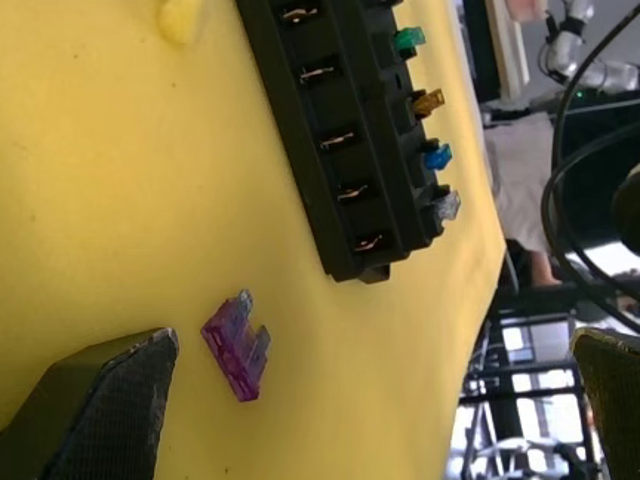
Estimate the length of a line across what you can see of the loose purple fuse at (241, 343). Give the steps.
True span: about 1.7 cm
Edges: (221, 305), (260, 378)
Apparent span = sqrt((260 - 221)^2 + (378 - 305)^2) = 83 px
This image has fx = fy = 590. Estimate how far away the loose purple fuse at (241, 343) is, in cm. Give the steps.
Distance from the camera = focal length * true span / apparent span = 590 * 1.7 / 83 = 12.1 cm
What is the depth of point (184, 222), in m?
0.113
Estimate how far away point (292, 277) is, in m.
0.157
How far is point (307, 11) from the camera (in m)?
0.155
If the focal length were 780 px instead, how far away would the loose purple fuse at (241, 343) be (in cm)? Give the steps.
Distance from the camera = focal length * true span / apparent span = 780 * 1.7 / 83 = 16.0 cm
